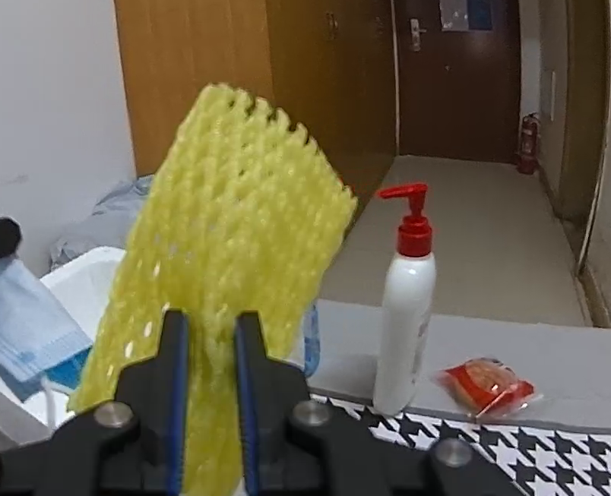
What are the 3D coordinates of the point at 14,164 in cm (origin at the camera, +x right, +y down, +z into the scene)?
(-83.3, -23.3, 113.8)

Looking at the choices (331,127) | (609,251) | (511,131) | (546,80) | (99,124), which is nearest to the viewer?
(99,124)

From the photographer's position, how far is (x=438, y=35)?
10.949 feet

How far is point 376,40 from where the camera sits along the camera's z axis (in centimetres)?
286.1

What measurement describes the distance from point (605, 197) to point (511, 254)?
0.634m

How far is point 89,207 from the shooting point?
1466 millimetres

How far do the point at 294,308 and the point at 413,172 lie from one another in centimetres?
349.7

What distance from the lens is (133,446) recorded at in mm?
70

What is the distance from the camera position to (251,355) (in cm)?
9.9

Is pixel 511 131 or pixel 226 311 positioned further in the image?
pixel 511 131

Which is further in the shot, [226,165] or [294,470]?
[226,165]

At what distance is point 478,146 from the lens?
11.871ft

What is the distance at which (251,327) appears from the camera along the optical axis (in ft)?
0.355

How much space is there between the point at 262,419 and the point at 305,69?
5.563ft

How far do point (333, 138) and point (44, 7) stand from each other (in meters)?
1.331

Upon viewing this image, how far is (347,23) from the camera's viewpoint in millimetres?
2128

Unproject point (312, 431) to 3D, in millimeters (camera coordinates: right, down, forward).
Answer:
(2, 31, 75)

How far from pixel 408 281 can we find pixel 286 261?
0.771 ft

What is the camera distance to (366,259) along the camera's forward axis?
2256 mm

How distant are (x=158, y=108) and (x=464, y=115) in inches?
109.85

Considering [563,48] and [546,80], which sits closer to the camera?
[563,48]

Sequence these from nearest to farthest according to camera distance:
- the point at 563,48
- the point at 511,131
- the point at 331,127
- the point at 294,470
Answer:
the point at 294,470
the point at 331,127
the point at 563,48
the point at 511,131

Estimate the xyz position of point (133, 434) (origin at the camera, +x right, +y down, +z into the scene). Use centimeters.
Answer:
(-2.8, 3.2, 7.1)
